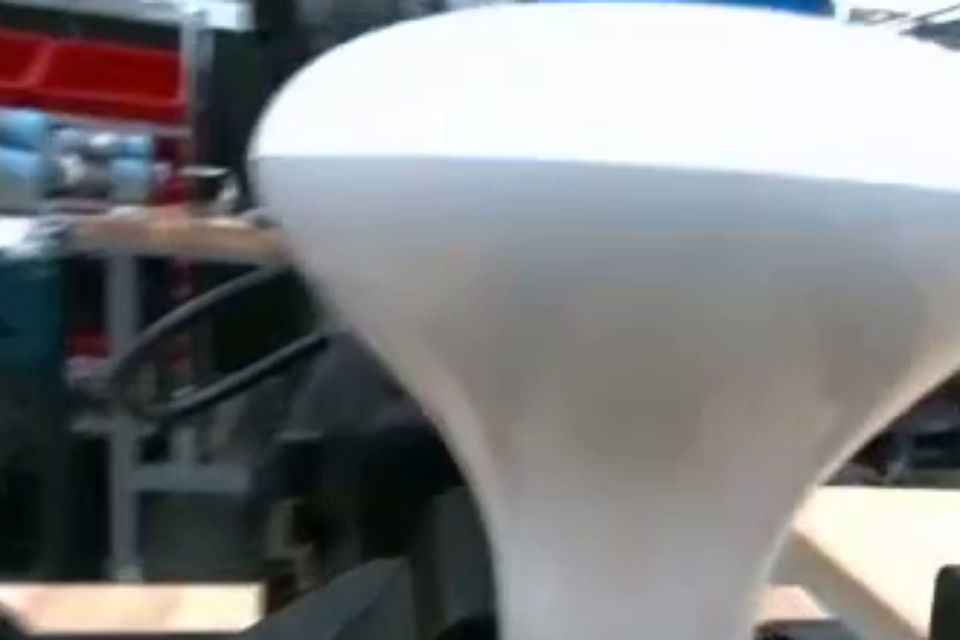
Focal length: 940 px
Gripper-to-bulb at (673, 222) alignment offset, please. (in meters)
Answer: left 0.003 meters, then up 0.043 meters
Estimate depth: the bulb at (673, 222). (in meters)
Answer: 0.085 meters
